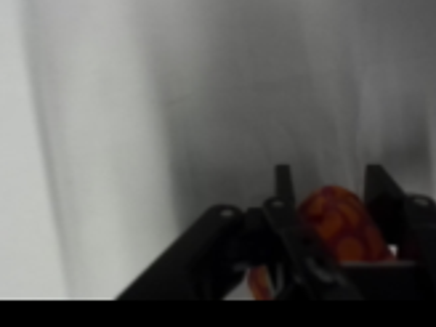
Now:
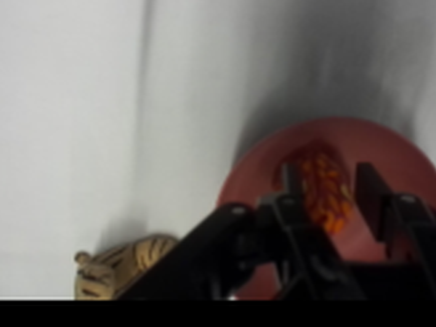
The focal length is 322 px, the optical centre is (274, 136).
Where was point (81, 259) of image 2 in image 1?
out of view
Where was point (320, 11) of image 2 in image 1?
out of view
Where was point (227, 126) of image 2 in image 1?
out of view
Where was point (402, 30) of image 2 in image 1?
out of view
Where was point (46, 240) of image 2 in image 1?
out of view
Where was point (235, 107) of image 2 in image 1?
out of view
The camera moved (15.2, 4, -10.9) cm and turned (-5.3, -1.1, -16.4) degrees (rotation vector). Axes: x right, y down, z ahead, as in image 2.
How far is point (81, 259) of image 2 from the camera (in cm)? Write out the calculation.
Same point in image 1: out of view, so can't triangulate
Depth by eye ≈ 30.6 cm
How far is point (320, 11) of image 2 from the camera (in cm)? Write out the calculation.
Same point in image 1: out of view, so can't triangulate
Depth by eye ≈ 27.0 cm
